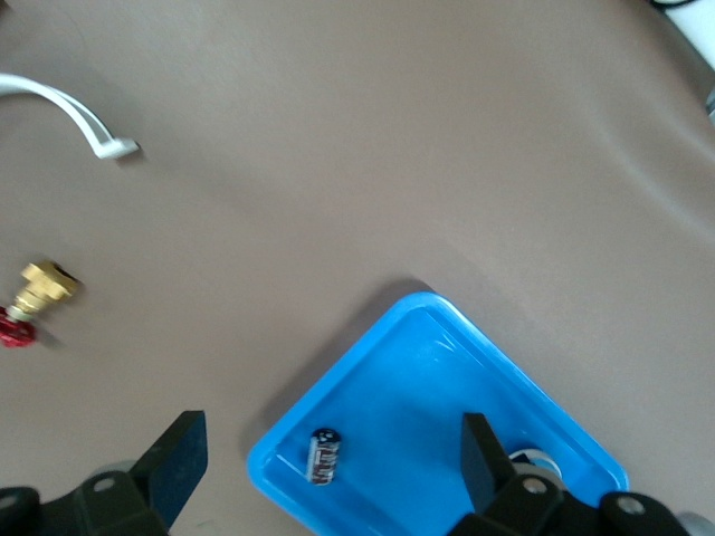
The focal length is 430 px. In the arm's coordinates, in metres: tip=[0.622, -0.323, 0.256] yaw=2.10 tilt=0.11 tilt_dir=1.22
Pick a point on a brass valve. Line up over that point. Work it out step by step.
Brass valve: pixel (32, 302)
Going straight down, the gripper lands at: (331, 290)
Error right in the image ≈ -0.263 m
Error up in the image ≈ 0.003 m
Image right, in the arm's axes = (cos(yaw), sin(yaw)) = (cos(2.10), sin(2.10)) = (-0.505, 0.863)
Image up, in the arm's axes = (-sin(yaw), cos(yaw)) = (-0.863, -0.505)
Move = error right × image right + error up × image up = -0.263 × (-0.505, 0.863) + 0.003 × (-0.863, -0.505) = (0.130, -0.228) m
New position = tip + move = (0.622, -0.323) + (0.130, -0.228) = (0.752, -0.551) m
Length of the move = √(0.130² + (-0.228)²) = 0.262 m
Already lined up (within 0.02 m)? 0.262 ≥ 0.02, so no
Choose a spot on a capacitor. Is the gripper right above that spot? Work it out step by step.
Capacitor: pixel (322, 456)
Going straight down, the gripper lands at: (331, 290)
Error right in the image ≈ -0.013 m
Error up in the image ≈ -0.158 m
Image right, in the arm's axes = (cos(yaw), sin(yaw)) = (cos(2.10), sin(2.10)) = (-0.505, 0.863)
Image up, in the arm's axes = (-sin(yaw), cos(yaw)) = (-0.863, -0.505)
Move = error right × image right + error up × image up = -0.013 × (-0.505, 0.863) + (-0.158) × (-0.863, -0.505) = (0.143, 0.069) m
New position = tip + move = (0.622, -0.323) + (0.143, 0.069) = (0.765, -0.254) m
Length of the move = √(0.143² + 0.069²) = 0.159 m
Lined up (within 0.02 m)? 0.159 ≥ 0.02, so no
